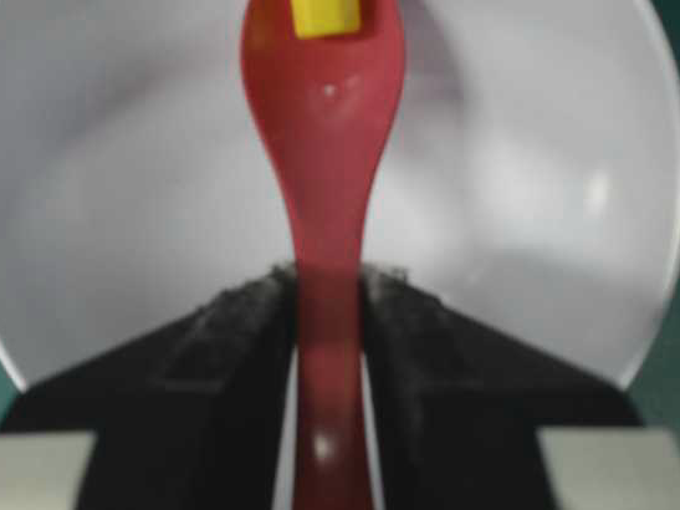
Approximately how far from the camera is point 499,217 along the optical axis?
0.21 m

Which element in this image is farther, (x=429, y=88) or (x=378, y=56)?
(x=429, y=88)

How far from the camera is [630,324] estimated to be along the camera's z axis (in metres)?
0.17

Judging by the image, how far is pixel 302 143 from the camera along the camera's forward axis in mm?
172

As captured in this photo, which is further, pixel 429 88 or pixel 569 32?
pixel 429 88

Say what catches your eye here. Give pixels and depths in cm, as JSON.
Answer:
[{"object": "red spoon", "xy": [325, 127], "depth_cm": 17.2}]

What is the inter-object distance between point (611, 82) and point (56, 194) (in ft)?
0.43

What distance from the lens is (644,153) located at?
16.5 cm

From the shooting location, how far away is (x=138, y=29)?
0.650 feet

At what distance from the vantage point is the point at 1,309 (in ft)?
0.60

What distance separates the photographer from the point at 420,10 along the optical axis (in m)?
0.19

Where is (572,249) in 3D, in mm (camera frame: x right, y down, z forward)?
(54, -1, 188)

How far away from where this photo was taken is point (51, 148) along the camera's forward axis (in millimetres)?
194

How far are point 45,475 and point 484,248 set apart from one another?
15.6 centimetres

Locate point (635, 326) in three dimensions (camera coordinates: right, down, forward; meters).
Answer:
(0.060, 0.015, 0.164)

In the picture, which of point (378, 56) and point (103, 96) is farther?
point (103, 96)

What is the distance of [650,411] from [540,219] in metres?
0.07
